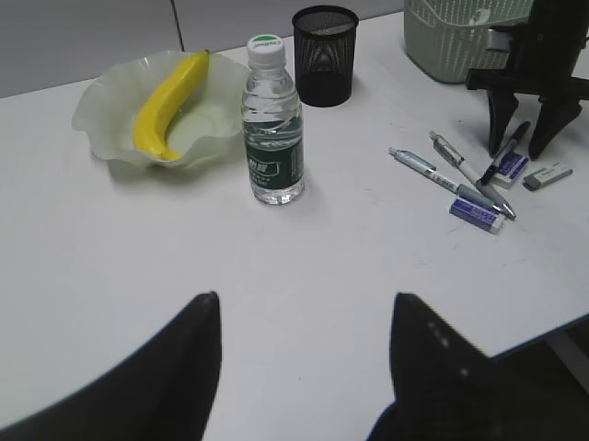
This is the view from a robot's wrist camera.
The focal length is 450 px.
**Was the camera aimed too far left to have the blue-and-white eraser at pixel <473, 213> centred?**
yes

**From the camera's view, the bottle at pixel <271, 105> is not on which side of the blue-and-white eraser: right or left?**
right

